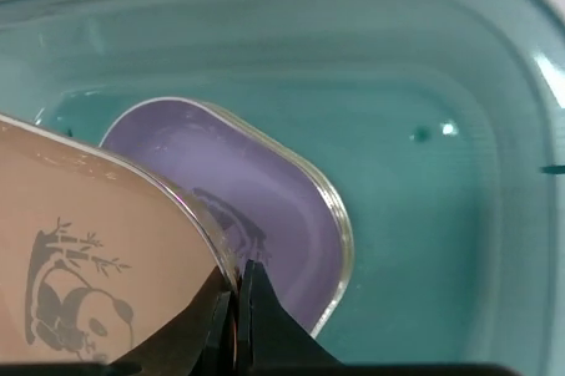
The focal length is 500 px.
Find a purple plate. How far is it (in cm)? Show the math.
Pixel: (277, 207)
Edges: (146, 101), (347, 281)
Apparent size = sqrt((347 - 146)**2 + (281 - 101)**2) = 270 px
Real size ~ 14.1 cm
Depth = focal length * real size / apparent size = 500 * 14.1 / 270 = 26.1 cm
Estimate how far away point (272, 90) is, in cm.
27.5
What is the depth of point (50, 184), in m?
0.17
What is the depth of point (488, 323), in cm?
23.5
